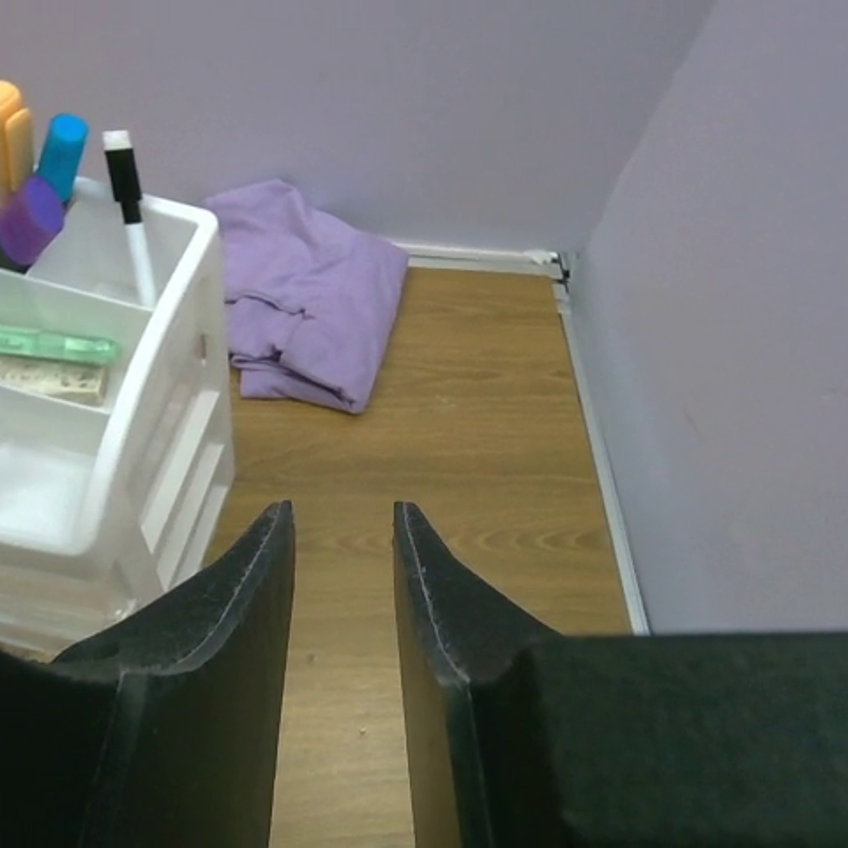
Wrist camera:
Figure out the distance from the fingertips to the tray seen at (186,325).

about 0.216 meters

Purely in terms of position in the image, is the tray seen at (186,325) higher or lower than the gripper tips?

higher

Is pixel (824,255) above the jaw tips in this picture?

yes

